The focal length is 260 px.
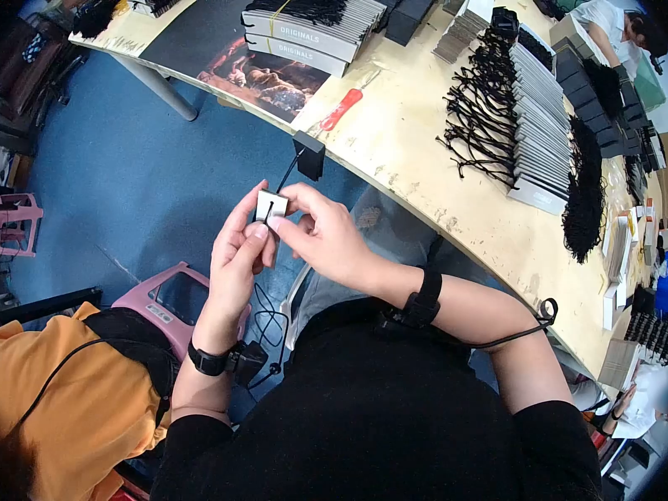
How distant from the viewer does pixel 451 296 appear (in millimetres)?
240

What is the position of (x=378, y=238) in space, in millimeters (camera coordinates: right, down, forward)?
(71, -20, 410)

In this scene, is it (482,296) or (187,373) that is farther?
(187,373)

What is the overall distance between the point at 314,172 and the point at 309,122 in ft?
0.34

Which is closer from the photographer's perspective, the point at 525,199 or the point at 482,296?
the point at 482,296

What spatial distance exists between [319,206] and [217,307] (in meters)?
0.15

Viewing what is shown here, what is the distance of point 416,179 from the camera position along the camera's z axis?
263mm

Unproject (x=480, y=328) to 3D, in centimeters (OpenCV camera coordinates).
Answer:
(15.4, 8.2, 23.0)

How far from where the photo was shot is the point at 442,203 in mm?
267

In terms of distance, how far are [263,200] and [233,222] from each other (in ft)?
0.13

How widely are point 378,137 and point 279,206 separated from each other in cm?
12.9

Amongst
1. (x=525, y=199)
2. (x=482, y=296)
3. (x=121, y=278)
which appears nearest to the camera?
(x=482, y=296)

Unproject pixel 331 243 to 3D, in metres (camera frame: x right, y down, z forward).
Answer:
(-0.002, -0.007, 0.243)

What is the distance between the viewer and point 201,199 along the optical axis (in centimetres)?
93.3

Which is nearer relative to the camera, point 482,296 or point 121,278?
point 482,296

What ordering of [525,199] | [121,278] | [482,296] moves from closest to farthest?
[482,296]
[525,199]
[121,278]

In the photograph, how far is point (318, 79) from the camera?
24.6cm

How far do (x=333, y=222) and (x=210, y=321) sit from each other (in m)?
0.17

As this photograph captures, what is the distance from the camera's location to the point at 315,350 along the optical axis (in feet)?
1.25

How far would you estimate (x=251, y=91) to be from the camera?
238mm

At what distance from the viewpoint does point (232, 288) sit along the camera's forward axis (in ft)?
0.77

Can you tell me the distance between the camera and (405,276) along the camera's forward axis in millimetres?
253

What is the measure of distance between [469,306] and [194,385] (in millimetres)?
350
